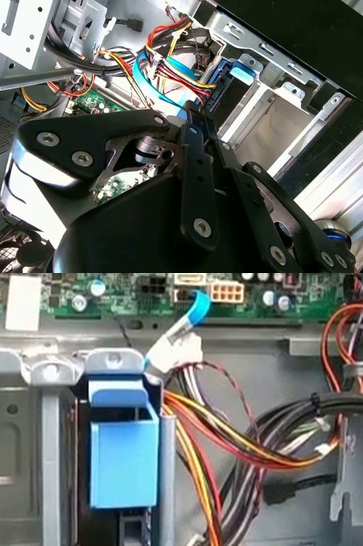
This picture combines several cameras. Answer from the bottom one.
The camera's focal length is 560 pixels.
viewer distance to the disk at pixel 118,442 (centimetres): 16.5
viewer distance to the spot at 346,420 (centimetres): 29.7
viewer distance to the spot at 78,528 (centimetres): 17.0
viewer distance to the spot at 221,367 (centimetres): 32.9
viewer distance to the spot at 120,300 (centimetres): 29.6
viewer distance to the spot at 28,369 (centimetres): 15.5
